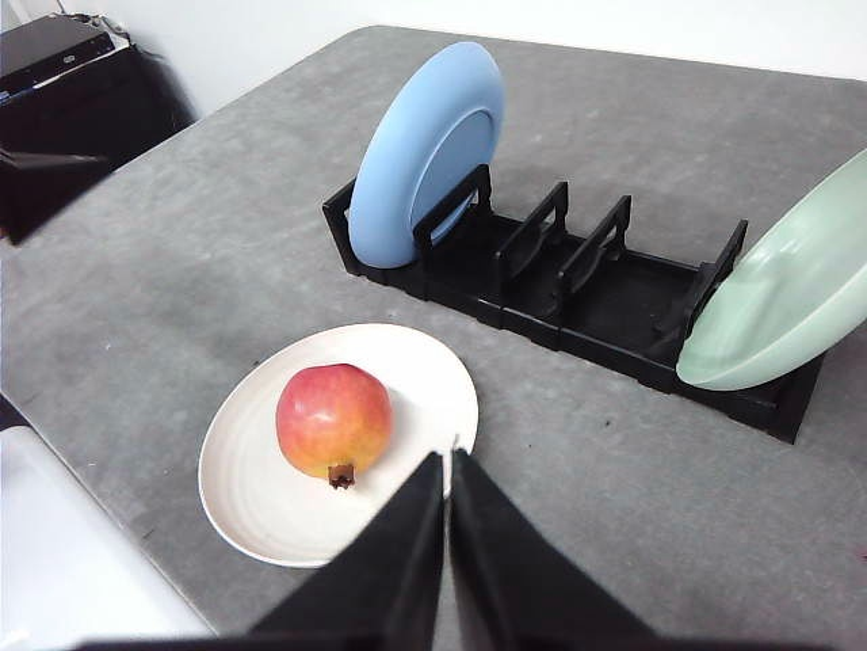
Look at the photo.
What's the actual width across the fruit, in m? Leave out the unit. Answer: 0.077
Estimate depth: the fruit. Use m. Leave out the unit. Answer: 0.390
Can you tell how far the pale green plate is from the camera, in m? Leave out the unit. Answer: 0.416
